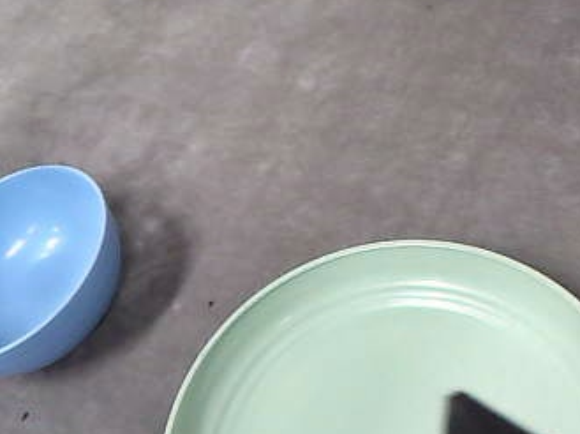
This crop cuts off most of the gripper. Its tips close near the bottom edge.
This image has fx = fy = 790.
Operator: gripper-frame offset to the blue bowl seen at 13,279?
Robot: left 124 millimeters / down 140 millimeters / forward 353 millimeters
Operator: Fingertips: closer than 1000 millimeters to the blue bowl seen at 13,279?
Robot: yes
